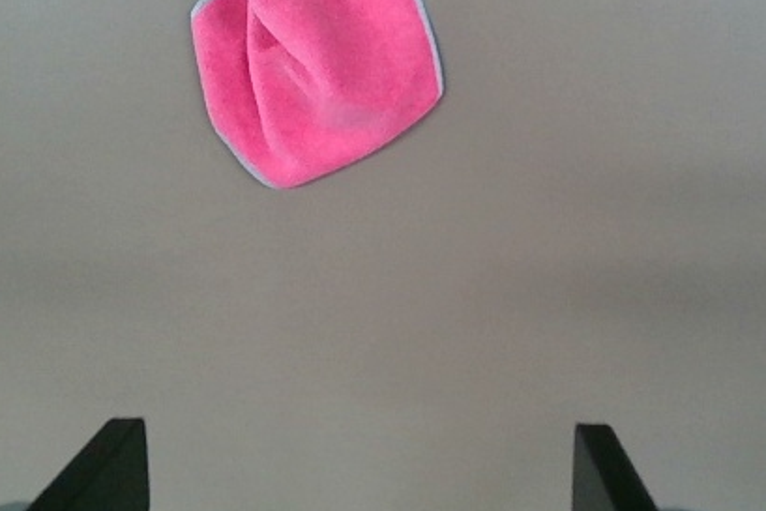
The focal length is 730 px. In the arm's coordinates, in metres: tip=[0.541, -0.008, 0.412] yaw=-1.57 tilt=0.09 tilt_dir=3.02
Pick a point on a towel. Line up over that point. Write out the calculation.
Towel: at (317, 51)
Spot straight below the gripper: (401, 142)
Offset right in the image: about -0.056 m
Offset up in the image: about 0.073 m
Image right, in the arm's axes = (cos(yaw), sin(yaw)) = (cos(-1.57), sin(-1.57)) = (0.001, -1.000)
Image up, in the arm's axes = (-sin(yaw), cos(yaw)) = (1.000, 0.001)
Move = offset right * image right + offset up * image up = -0.056 * (0.001, -1.000) + 0.073 * (1.000, 0.001) = (0.073, 0.056) m
Target = tip + move = (0.541, -0.008) + (0.073, 0.056) = (0.614, 0.048) m
Length of the move = sqrt(0.073^2 + 0.056^2) = 0.092 m
Lined up already (within 0.02 m)? 0.092 >= 0.02, so no
